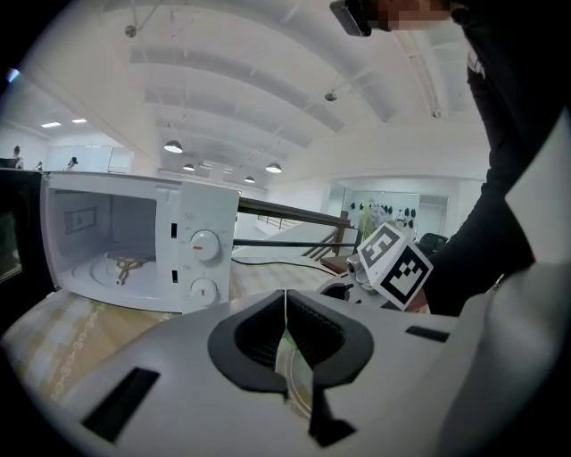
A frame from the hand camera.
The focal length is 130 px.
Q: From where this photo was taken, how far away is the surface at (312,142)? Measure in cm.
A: about 401.2 cm
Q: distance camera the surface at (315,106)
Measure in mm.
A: about 2517 mm
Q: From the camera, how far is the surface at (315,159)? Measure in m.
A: about 3.992 m
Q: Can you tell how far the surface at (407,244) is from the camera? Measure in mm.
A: about 112 mm
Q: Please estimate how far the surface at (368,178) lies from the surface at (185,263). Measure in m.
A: about 3.546 m
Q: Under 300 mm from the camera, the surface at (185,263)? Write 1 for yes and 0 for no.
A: 1
